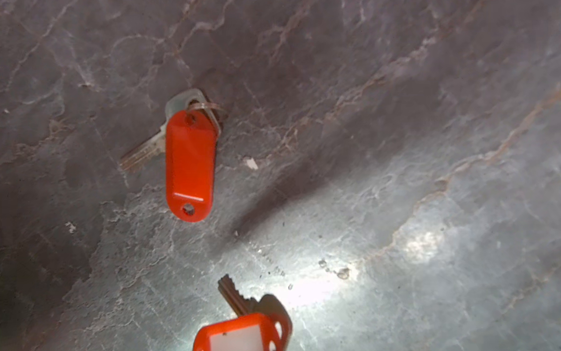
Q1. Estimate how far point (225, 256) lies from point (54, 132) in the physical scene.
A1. about 99mm

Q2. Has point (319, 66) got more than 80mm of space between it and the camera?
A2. yes

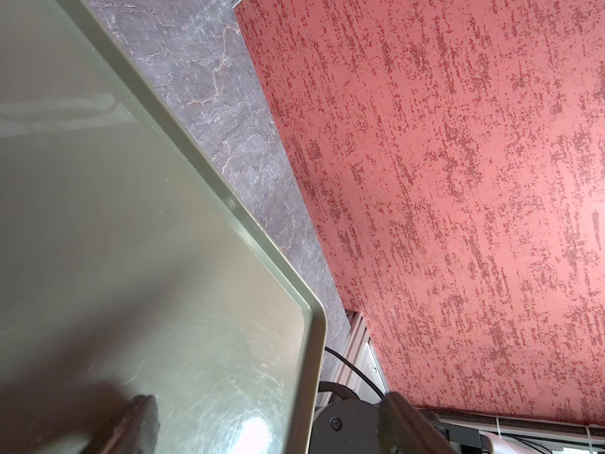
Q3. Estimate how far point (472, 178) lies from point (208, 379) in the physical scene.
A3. about 599mm

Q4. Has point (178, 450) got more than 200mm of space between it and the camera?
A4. no

